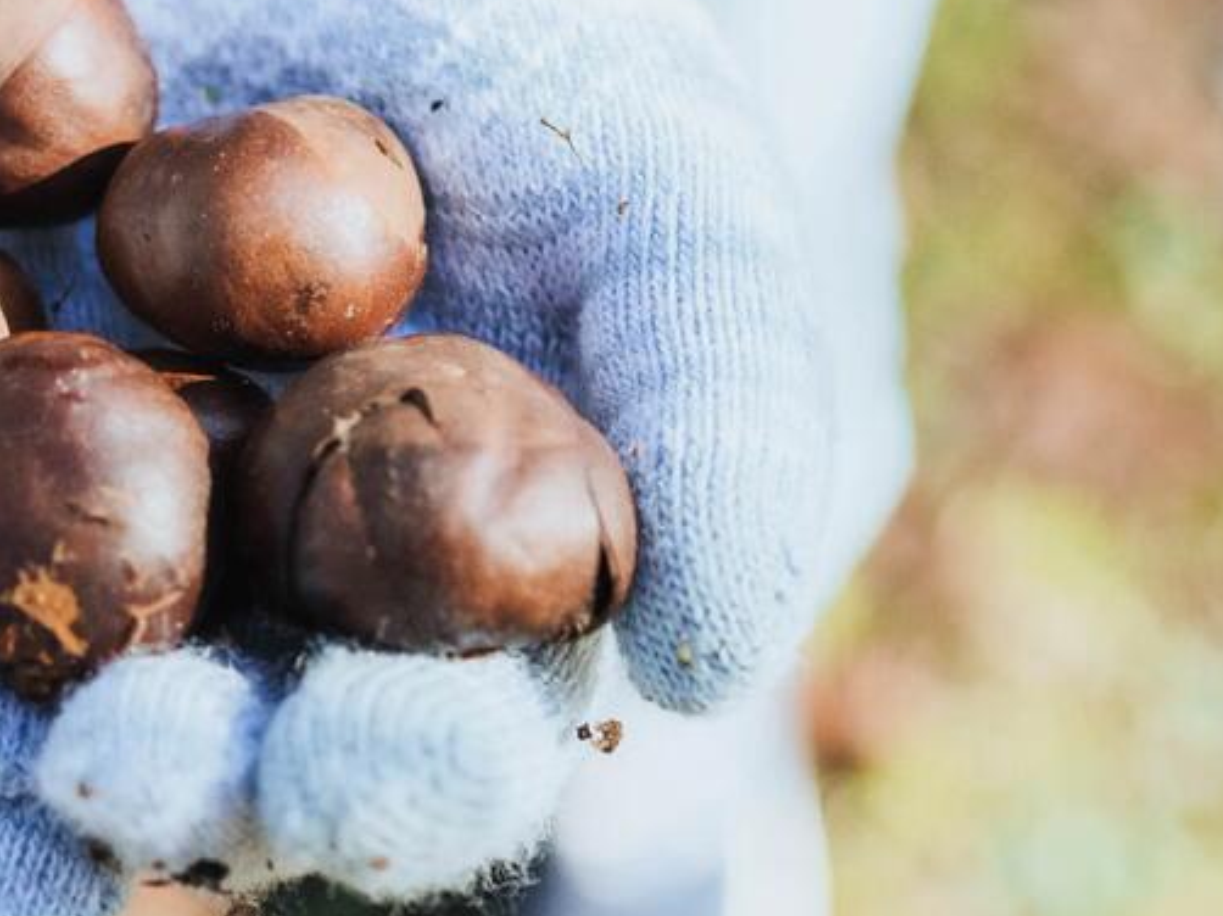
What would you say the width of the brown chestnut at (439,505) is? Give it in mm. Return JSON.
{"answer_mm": 32}
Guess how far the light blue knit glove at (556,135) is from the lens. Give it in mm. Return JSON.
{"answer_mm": 330}
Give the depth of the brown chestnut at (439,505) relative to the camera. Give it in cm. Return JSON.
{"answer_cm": 30.1}
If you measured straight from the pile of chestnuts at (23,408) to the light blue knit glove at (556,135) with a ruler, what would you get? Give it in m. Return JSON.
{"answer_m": 0.054}
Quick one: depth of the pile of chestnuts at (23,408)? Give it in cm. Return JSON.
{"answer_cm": 31.3}
